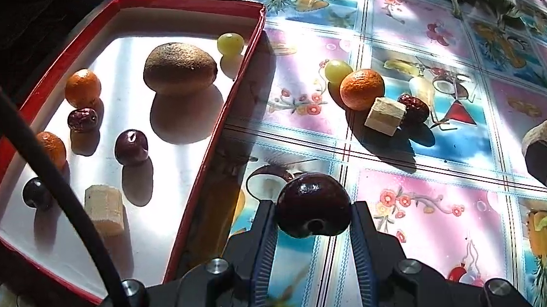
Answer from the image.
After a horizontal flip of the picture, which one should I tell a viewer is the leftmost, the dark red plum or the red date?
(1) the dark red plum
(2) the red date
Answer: 2
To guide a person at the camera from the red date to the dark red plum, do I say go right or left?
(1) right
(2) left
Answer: 2
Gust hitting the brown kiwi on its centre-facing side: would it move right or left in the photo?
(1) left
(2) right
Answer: 1
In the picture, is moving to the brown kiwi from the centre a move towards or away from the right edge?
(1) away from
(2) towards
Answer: 1
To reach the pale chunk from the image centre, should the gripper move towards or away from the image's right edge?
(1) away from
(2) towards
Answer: 1
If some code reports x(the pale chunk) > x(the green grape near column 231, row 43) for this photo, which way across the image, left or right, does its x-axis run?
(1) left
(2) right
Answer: 1
